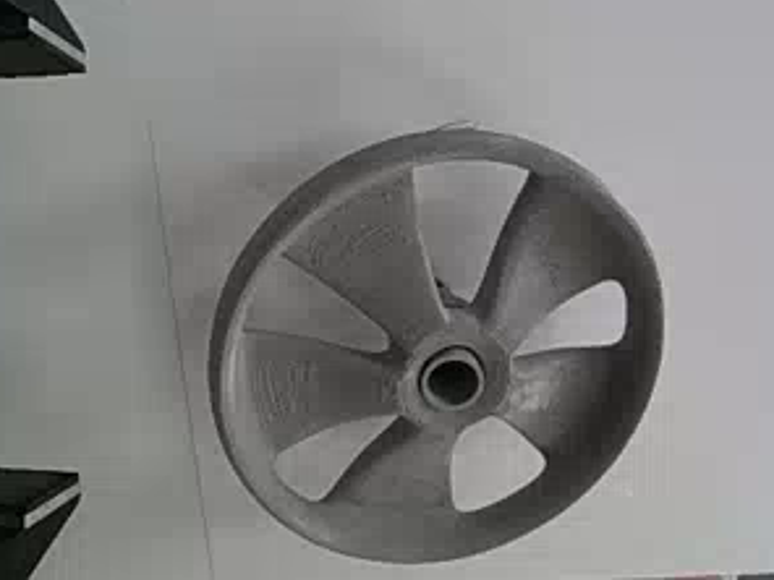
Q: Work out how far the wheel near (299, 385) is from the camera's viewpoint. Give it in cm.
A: That's 34.4 cm.
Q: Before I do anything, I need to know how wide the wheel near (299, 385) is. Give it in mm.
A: About 272 mm across.
